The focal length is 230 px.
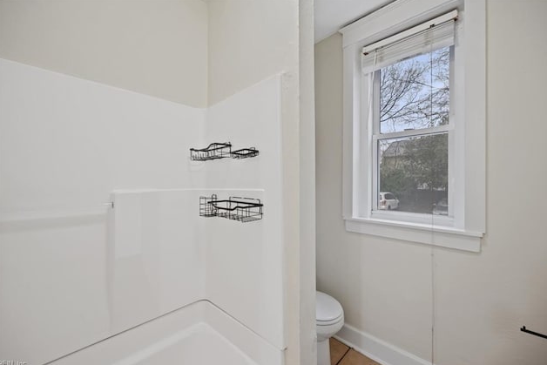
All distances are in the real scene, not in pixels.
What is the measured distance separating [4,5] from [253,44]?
95 centimetres

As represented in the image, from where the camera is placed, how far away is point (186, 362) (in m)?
1.21

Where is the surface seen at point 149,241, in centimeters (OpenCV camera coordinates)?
(-64, 30, 117)

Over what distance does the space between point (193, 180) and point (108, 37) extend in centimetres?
80

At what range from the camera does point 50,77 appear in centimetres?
93

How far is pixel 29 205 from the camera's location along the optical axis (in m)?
0.89

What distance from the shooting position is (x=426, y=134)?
1.41 meters

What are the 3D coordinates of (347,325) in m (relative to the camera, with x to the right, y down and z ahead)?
(0.58, 1.11, 1.75)

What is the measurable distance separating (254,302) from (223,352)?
0.40m

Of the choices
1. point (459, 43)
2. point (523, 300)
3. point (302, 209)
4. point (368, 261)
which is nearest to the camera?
point (302, 209)

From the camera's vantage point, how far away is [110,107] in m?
1.08

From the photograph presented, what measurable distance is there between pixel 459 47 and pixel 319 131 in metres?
1.01

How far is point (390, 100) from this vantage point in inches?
62.1

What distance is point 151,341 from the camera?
3.85ft

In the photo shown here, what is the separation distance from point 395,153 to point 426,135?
21 centimetres

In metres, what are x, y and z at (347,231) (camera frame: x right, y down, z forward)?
(0.58, 0.38, 1.78)

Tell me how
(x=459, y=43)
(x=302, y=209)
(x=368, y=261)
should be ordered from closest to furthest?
(x=302, y=209) < (x=459, y=43) < (x=368, y=261)

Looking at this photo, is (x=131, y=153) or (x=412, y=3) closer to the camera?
(x=131, y=153)

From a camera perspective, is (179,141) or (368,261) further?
(368,261)

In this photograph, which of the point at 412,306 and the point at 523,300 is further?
the point at 412,306

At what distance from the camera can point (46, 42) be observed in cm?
93

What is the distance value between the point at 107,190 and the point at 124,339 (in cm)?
72

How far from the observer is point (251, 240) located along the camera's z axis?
108cm
